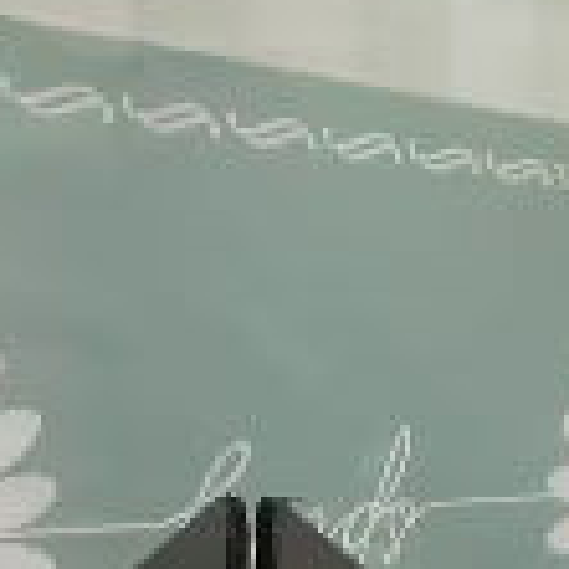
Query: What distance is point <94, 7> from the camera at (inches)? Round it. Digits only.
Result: 13
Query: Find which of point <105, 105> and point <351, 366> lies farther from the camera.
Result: point <351, 366>
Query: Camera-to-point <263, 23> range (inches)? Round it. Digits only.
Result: 14
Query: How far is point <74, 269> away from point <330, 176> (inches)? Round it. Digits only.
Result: 4
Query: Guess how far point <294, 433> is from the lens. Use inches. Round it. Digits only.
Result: 15
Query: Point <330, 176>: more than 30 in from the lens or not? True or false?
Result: False
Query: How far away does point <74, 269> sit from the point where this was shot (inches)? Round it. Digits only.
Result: 13
